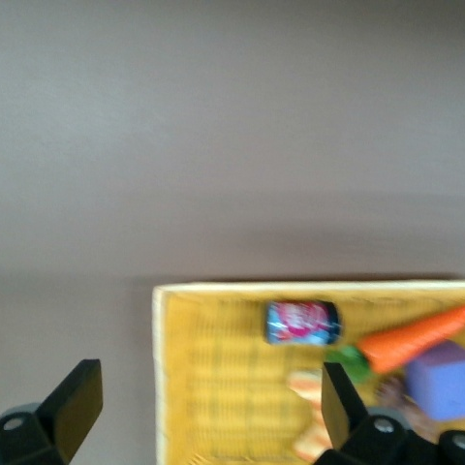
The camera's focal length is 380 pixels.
Distance from the claw tips to the yellow basket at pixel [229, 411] is estimated at 13.3 inches.
The Euclidean distance from the gripper fingertips to the carrot at pixel [387, 349] is 12.5 inches.
The left-right offset of the small bottle with respect to the end effector is 3.4 inches to the right.
The image puts the small bottle at a depth of 15.6 inches.
